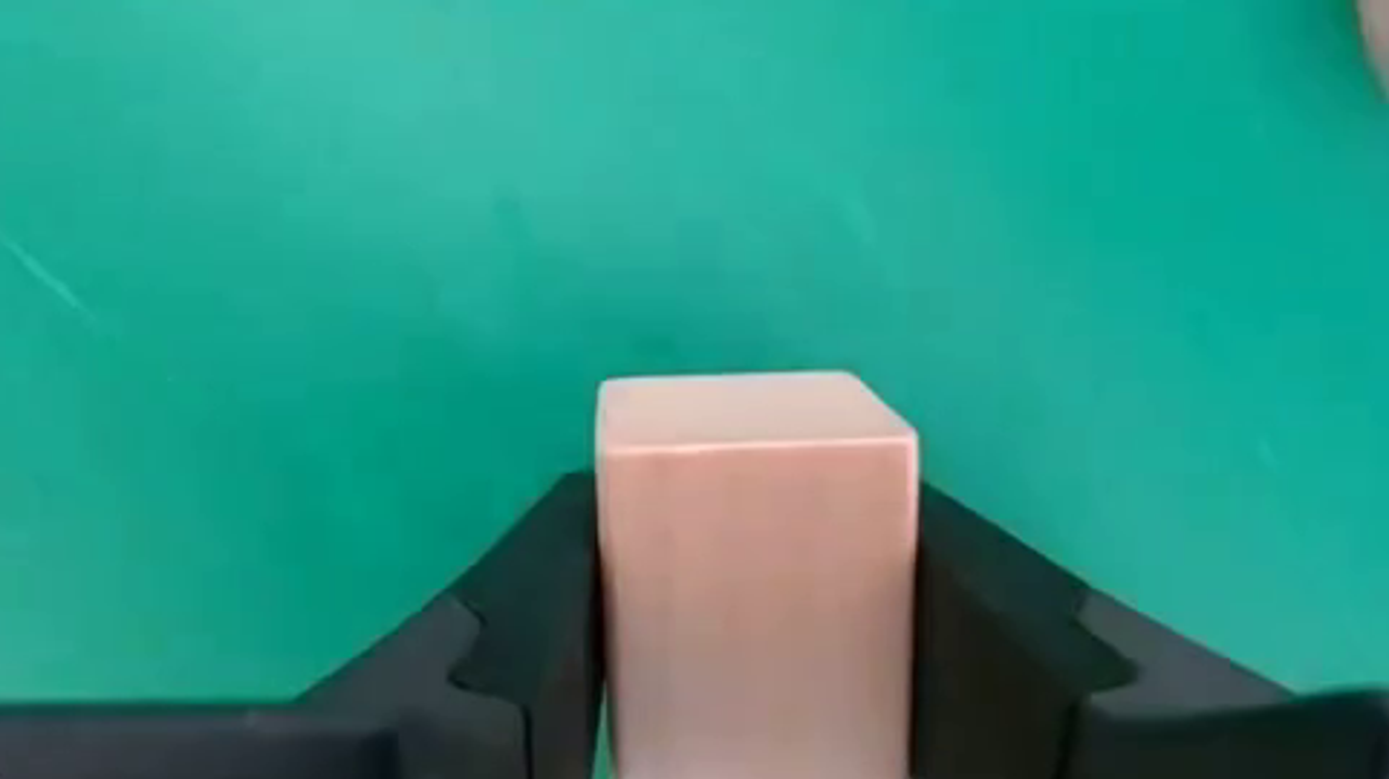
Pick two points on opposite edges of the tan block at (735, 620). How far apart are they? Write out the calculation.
Actual size ~ 2.8 cm
Endpoints: (607, 620), (911, 620)
Size in pixels = 911 - 607 = 304 px
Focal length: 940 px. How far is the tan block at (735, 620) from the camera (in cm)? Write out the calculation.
Distance from the camera = focal length * actual size / size in pixels = 940 * 2.8 / 304 = 8.7 cm
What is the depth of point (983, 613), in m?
0.07
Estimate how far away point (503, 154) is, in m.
0.12
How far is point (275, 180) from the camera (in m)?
0.12
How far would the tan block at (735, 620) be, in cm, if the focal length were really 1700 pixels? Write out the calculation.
Distance from the camera = focal length * actual size / size in pixels = 1700 * 2.8 / 304 = 15.7 cm
